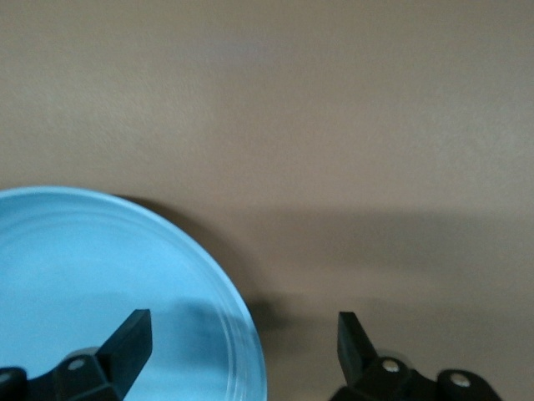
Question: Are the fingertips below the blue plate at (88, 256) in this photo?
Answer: Yes.

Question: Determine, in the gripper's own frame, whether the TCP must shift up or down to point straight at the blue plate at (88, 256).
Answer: Go up.

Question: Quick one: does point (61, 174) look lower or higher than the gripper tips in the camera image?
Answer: Point (61, 174) is higher in the camera image.

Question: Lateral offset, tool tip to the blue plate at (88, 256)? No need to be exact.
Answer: 8 centimetres left.

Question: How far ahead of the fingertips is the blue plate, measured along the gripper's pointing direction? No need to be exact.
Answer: 1 centimetre.

